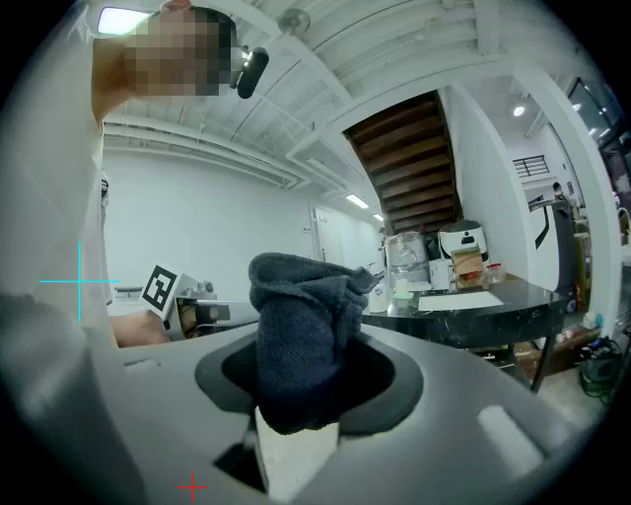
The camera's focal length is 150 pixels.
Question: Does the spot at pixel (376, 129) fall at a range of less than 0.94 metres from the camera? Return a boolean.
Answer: false

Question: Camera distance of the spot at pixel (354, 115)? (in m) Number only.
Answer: 1.25

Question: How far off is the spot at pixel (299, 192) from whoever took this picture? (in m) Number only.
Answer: 2.89

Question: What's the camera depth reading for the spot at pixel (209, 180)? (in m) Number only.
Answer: 1.65

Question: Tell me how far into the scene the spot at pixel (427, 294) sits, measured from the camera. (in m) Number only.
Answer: 0.80

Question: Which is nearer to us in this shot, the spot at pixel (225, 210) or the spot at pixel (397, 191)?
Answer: spot at pixel (225, 210)

